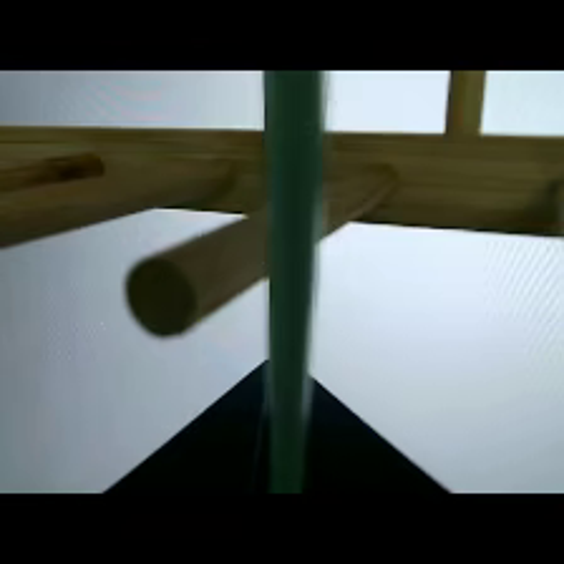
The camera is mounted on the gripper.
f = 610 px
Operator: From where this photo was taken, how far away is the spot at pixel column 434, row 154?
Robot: Approx. 13.7 centimeters.
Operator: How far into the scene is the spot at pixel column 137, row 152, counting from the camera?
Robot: Approx. 17.5 centimeters.
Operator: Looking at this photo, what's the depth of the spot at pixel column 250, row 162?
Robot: Approx. 16.0 centimeters.
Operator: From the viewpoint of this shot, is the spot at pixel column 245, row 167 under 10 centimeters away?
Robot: No.
